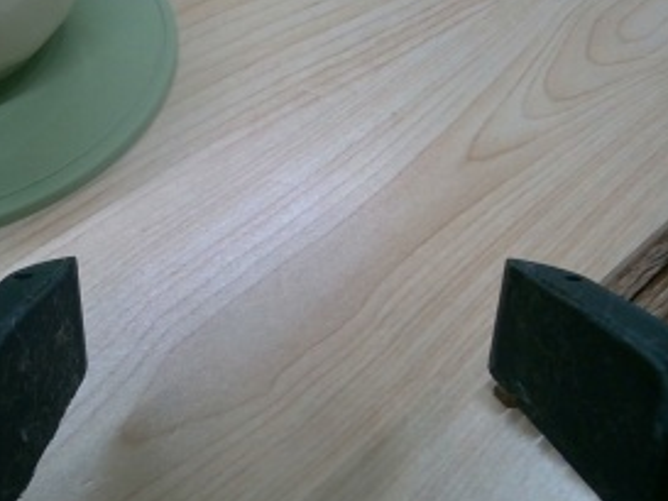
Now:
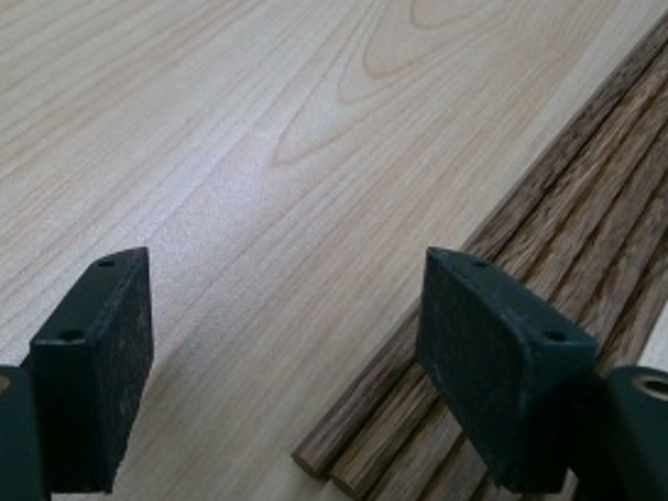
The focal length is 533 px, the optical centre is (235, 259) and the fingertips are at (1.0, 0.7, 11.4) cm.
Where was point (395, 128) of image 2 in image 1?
[574, 143]
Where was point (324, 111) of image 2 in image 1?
[511, 122]
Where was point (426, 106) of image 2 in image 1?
[603, 129]
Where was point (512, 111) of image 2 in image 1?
out of view
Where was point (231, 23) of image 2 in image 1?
[427, 40]
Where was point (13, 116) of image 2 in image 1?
[248, 90]
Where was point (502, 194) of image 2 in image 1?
out of view
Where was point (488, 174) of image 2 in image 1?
[660, 193]
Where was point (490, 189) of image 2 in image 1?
[665, 204]
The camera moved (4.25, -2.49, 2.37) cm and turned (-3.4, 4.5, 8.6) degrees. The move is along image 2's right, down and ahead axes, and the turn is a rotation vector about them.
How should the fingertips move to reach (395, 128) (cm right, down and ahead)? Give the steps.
In image 1: (574, 143)
Lens distortion: small
Corrected for the turn = (574, 143) rotated by (3.4, -4.5, -8.6) degrees = (501, 70)
Parallax in x = 501 − 395 = 106 px
Pixels from centre = 501 − 235 = 266 px
Depth = (focal length × move right − pixels from centre × move ahead) ÷ parallax = (533 × 4.25 − 266 × 2.37) ÷ 106 = (2265.25 − 630.42) ÷ 106 = 1634.83 ÷ 106 = 15.4 cm
Right of the camera = (x − centre x) × depth ÷ focal length = (395 − 235) × 15.4 ÷ 533 = 4.6 cm
Down from the camera = (y − centre y) × depth ÷ focal length = (128 − 259) × 15.4 ÷ 533 = -3.8 cm
Offset = (right, down, depth) − fingertips = (4.6, -3.8, 15.4) − (1.0, 0.7, 11.4) = (3.6, -4.5, 4.0) cm
If I closed now, would that point be between the fingertips? no
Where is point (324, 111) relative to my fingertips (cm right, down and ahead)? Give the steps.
In image 1: (511, 122)
Lens distortion: small
Corrected for the turn = (511, 122) rotated by (3.4, -4.5, -8.6) degrees = (440, 57)
Parallax in x = 440 − 324 = 116 px
Pixels from centre = 440 − 235 = 205 px
Depth = (focal length × move right − pixels from centre × move ahead) ÷ parallax = (533 × 4.25 − 205 × 2.37) ÷ 116 = (2265.25 − 485.85) ÷ 116 = 1779.4 ÷ 116 = 15.3 cm
Right of the camera = (x − centre x) × depth ÷ focal length = (324 − 235) × 15.3 ÷ 533 = 2.6 cm
Down from the camera = (y − centre y) × depth ÷ focal length = (111 − 259) × 15.3 ÷ 533 = -4.2 cm
Offset = (right, down, depth) − fingertips = (2.6, -4.2, 15.3) − (1.0, 0.7, 11.4) = (1.6, -4.9, 3.9) cm
If I closed now, would that point be between the fingertips? no
